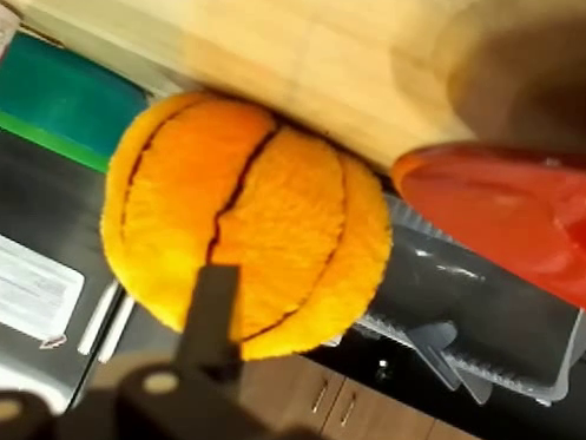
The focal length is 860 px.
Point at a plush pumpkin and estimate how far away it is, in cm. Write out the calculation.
Pixel: (234, 192)
Opposite edges: (110, 164), (372, 295)
Size in pixels = √((372 - 110)² + (295 - 164)²) = 293 px
True size ≈ 12.8 cm
Distance from the camera = focal length · true size / size in pixels = 860 · 12.8 / 293 = 37.6 cm
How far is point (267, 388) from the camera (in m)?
2.458
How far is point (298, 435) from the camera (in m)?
0.094
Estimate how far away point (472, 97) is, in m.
0.218
